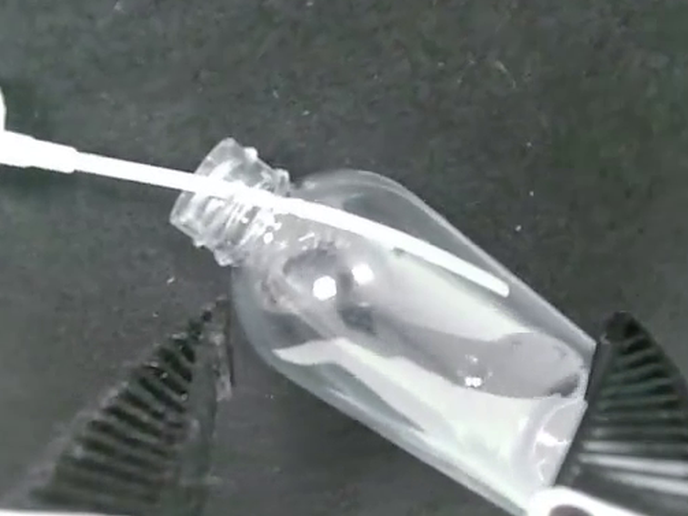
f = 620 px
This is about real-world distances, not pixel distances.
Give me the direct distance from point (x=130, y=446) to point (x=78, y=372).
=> 2.4in
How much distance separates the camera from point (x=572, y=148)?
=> 5.5in
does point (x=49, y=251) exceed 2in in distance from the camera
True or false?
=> true
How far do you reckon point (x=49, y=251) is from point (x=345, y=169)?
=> 2.6in
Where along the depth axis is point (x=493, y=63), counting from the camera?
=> 5.0in
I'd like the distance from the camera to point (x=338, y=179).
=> 5.0in
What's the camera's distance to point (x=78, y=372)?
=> 5.7in
